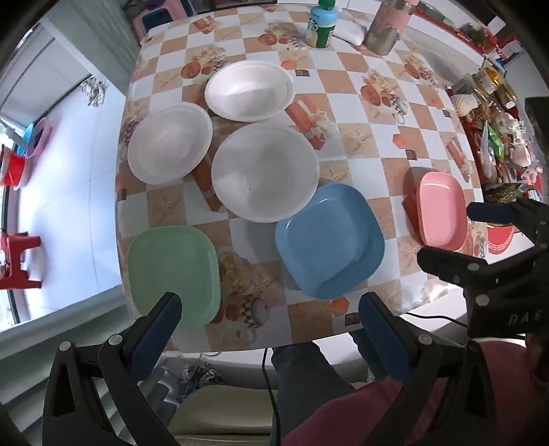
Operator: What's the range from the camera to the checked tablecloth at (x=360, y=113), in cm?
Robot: Estimated at 27.2 cm.
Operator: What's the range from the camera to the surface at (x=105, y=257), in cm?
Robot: Estimated at 79.7 cm.
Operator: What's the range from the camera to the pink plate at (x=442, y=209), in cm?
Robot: Estimated at 27.3 cm.
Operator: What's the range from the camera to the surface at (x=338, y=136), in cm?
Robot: Estimated at 27.2 cm.
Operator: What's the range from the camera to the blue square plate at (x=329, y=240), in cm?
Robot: Estimated at 27.0 cm.
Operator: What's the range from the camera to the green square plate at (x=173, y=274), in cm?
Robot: Estimated at 26.1 cm.
